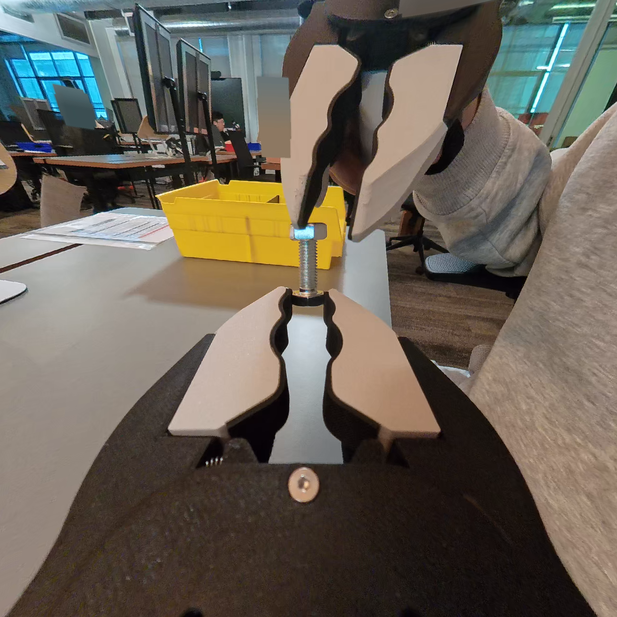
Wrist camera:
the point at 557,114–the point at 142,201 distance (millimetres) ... 5913
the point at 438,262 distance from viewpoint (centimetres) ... 39.4
